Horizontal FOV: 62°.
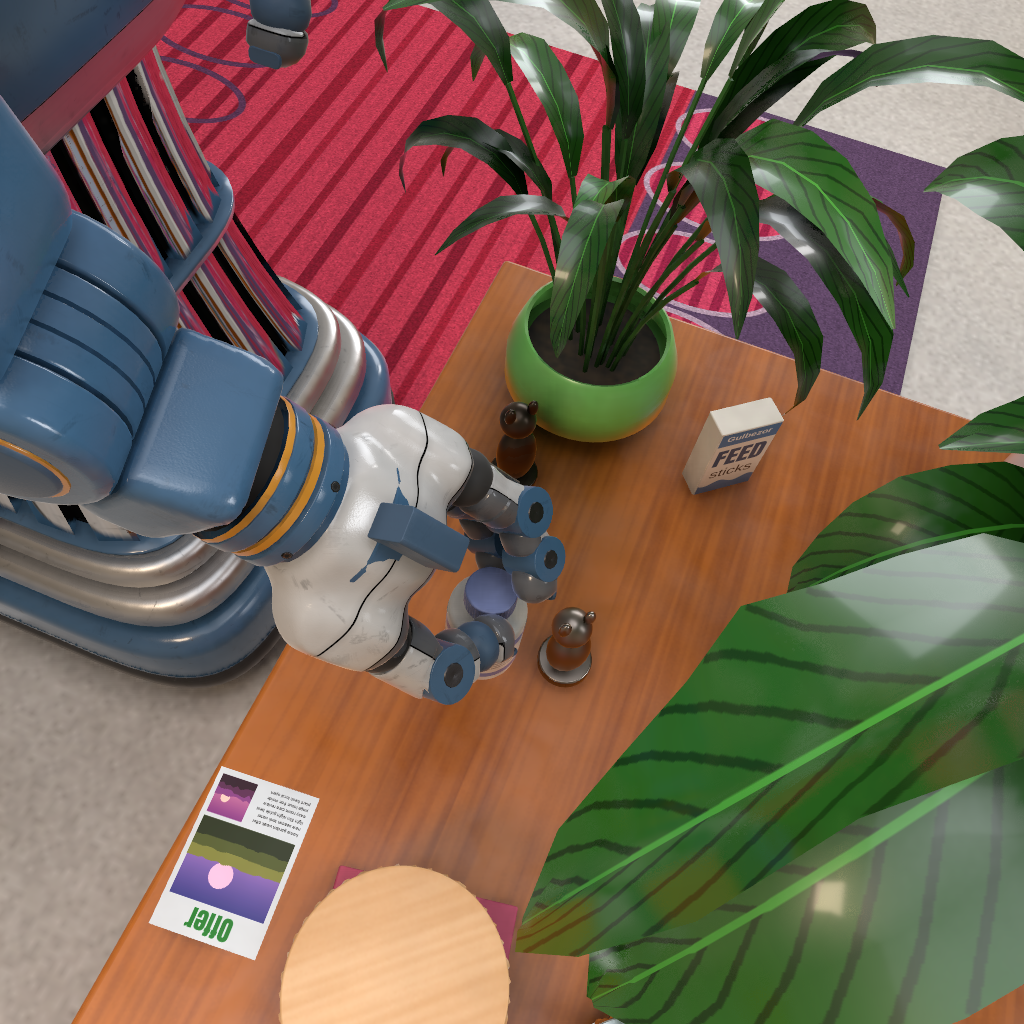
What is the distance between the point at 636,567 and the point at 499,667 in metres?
0.161

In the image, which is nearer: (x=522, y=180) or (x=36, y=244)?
(x=36, y=244)

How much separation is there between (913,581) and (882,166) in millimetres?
1524

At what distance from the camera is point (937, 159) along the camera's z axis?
4.976 feet

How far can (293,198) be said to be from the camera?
53.04 inches

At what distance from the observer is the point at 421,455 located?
1.110ft

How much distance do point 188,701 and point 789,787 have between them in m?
0.903

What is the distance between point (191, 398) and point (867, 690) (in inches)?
8.46

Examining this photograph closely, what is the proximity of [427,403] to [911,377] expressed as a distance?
0.919m

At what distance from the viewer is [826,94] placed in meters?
0.407

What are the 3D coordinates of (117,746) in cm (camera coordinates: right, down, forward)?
(-42.7, 25.4, 92.8)

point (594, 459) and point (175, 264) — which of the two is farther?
point (175, 264)

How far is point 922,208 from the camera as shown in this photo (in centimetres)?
144.2

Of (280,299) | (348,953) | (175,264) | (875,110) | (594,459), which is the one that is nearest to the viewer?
(348,953)

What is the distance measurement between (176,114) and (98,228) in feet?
1.736

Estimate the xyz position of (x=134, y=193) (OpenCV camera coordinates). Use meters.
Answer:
(-0.298, -0.252, 0.678)

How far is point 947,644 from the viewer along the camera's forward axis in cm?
18.6

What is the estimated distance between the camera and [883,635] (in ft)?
0.632

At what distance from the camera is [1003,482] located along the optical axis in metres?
0.392

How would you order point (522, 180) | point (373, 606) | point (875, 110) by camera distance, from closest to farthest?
point (373, 606)
point (522, 180)
point (875, 110)

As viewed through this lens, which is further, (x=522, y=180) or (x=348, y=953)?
(x=522, y=180)

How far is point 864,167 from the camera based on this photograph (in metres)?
1.483

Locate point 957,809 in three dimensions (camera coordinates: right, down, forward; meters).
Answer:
(0.107, 0.072, 0.207)
